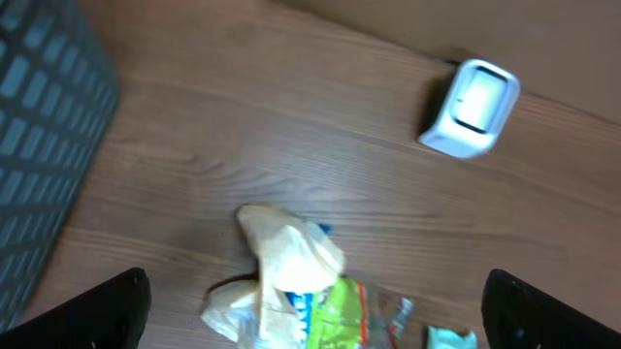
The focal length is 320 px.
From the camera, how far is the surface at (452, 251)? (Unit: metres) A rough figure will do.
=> roughly 0.50m
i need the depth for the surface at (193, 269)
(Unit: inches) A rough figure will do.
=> roughly 16in
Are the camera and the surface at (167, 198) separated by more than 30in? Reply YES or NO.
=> NO
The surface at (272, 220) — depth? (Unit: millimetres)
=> roughly 384mm
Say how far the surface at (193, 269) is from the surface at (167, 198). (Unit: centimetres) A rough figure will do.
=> roughly 10cm
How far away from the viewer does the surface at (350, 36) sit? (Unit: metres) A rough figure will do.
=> roughly 0.50m
